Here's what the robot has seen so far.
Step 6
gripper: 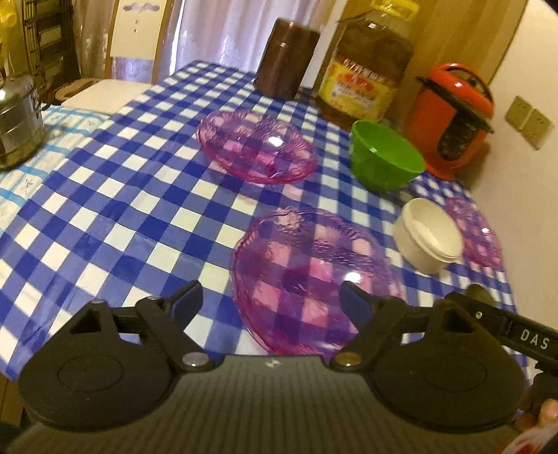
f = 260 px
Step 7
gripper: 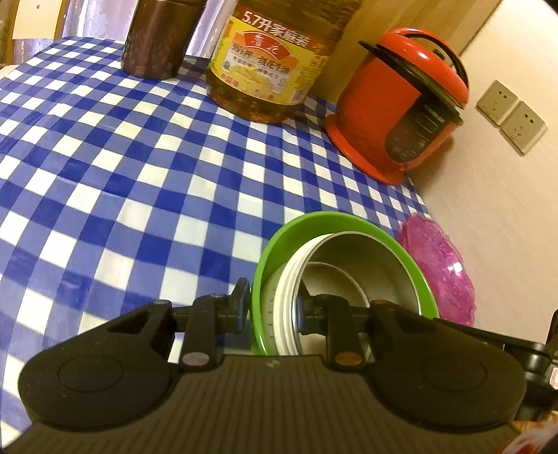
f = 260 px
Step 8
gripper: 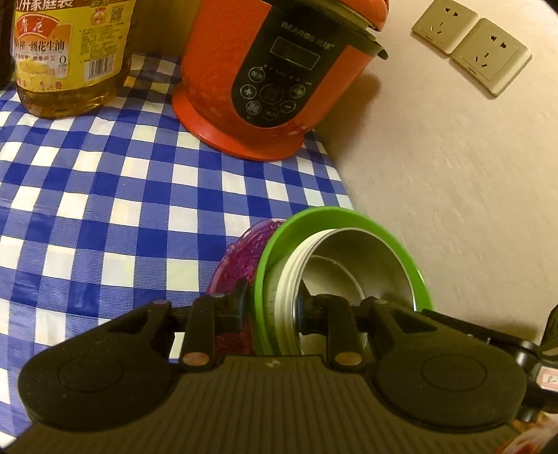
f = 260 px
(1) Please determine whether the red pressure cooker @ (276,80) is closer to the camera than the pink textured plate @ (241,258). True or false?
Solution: False
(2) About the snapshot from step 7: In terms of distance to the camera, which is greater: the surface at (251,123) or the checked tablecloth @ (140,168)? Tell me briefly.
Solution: Looks like the surface at (251,123).
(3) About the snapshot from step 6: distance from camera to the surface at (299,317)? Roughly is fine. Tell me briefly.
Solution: It's roughly 24 centimeters from the lens.
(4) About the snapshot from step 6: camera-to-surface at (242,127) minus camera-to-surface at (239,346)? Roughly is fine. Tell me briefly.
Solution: Around 23 centimeters deeper.
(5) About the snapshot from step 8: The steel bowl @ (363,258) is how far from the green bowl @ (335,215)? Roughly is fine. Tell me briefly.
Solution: 4 centimeters or so.
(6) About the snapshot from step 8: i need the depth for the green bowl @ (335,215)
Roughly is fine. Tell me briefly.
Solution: I'd say 18 centimeters.
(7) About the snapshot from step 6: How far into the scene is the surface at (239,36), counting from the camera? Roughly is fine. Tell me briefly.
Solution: Looks like 123 centimeters.
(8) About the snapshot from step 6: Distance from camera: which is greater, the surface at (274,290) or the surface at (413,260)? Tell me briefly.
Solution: The surface at (413,260) lies farther out.
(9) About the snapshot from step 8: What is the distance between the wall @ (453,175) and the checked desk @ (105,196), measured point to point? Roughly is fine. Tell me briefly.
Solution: About 36 centimeters.
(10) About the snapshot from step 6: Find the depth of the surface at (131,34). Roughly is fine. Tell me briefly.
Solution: The depth is 96 centimeters.
